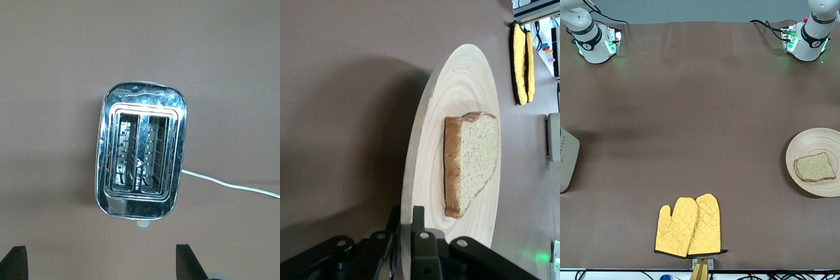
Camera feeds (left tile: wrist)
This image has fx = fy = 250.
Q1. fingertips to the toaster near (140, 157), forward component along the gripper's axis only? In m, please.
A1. 0.290 m forward.

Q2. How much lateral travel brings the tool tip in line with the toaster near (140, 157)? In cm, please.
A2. Probably 5.2 cm to the right.

